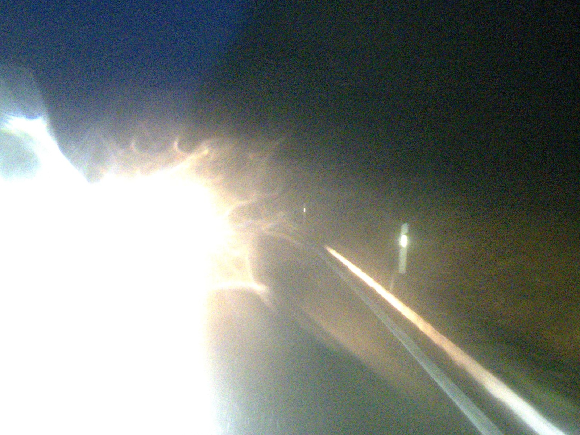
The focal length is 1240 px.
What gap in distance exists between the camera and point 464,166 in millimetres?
36963

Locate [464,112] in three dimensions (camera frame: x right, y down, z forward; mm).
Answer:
(5244, -3138, 37374)

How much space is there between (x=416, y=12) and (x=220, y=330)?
95.8 ft

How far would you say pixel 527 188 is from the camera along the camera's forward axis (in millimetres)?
30344

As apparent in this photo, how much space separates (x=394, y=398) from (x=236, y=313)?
7.33 meters

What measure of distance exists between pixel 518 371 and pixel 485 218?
2018 cm

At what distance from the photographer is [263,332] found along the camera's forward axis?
45.9 feet

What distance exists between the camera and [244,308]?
1730cm

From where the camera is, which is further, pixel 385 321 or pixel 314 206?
pixel 314 206

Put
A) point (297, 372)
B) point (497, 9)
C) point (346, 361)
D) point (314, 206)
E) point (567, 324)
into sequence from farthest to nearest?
point (314, 206) → point (497, 9) → point (567, 324) → point (346, 361) → point (297, 372)

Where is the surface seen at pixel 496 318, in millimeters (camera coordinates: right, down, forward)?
(2590, 1257, 15640)

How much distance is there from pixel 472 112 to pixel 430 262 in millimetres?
12024

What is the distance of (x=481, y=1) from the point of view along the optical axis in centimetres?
3539

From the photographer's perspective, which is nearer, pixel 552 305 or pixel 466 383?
pixel 466 383

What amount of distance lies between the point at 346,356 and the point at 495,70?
74.9 feet

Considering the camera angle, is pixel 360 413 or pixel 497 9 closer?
pixel 360 413

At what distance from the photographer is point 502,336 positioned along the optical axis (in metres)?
13.1

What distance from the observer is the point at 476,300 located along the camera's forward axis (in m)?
17.7

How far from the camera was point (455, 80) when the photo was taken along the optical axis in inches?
1512

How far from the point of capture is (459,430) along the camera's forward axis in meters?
8.29

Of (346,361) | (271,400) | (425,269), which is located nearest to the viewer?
(271,400)

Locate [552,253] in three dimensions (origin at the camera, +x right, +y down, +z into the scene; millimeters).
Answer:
(4247, 589, 20148)

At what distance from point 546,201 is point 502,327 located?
14.2 metres
